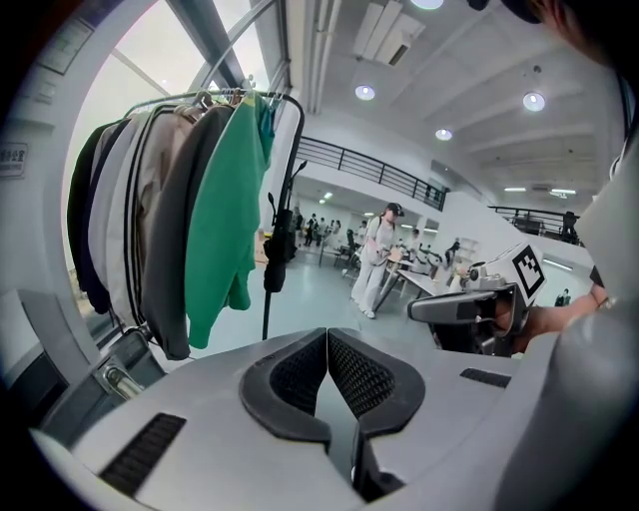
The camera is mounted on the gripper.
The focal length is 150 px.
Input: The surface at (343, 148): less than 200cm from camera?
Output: no
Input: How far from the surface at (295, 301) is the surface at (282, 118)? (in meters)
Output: ~4.327m
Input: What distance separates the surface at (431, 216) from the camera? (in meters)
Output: ~5.075m
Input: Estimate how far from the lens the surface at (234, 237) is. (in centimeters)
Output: ~26.4cm
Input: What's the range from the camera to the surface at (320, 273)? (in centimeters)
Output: ~324.5cm
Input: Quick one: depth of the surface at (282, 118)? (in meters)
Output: ~3.006m
